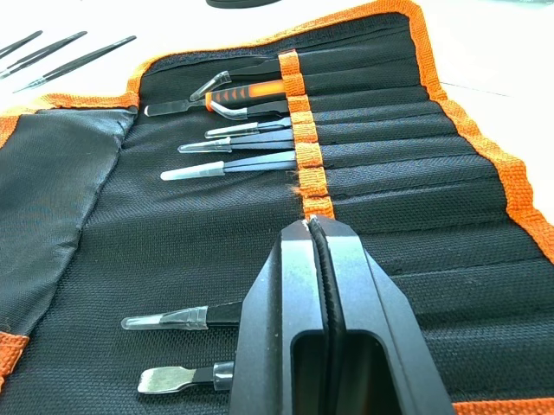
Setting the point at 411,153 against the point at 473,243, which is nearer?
the point at 473,243

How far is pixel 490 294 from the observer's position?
0.096 m

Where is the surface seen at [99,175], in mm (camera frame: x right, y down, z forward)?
(-79, -14, 150)

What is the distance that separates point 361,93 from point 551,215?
9.9cm

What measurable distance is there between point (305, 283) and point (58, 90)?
0.242 m

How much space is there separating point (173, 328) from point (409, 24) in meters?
0.195

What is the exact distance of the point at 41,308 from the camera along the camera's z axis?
107 mm

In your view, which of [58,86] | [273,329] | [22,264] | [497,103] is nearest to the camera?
[273,329]

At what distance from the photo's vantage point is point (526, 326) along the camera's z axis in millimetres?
91

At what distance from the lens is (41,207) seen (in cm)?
13.5

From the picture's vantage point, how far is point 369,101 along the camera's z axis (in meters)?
0.168

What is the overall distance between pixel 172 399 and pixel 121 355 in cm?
2.1

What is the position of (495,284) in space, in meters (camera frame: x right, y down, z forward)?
(0.064, 0.023, 0.097)

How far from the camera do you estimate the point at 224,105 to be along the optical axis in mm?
181

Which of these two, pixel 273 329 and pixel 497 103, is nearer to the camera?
pixel 273 329

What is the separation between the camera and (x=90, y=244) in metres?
0.125

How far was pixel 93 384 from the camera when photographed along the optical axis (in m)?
0.091

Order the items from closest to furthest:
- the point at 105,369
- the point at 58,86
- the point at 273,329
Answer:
1. the point at 273,329
2. the point at 105,369
3. the point at 58,86

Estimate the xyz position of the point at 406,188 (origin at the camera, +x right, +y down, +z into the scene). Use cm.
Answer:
(4.6, -0.6, 12.0)

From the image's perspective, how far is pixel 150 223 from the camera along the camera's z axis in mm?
126

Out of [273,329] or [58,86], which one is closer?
[273,329]

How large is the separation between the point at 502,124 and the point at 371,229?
0.081 m

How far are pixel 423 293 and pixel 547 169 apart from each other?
0.071m
